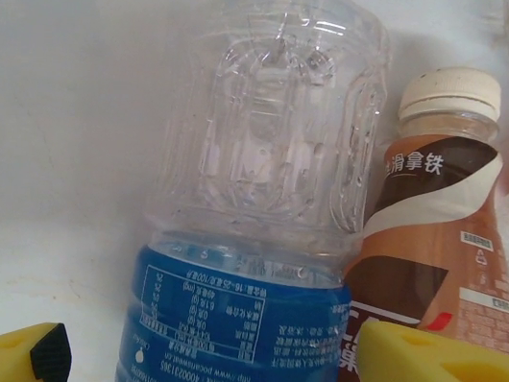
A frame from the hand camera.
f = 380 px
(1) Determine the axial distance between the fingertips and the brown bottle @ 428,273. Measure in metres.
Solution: It's 0.019 m.
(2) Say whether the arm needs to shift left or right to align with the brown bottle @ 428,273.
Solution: My answer: right.
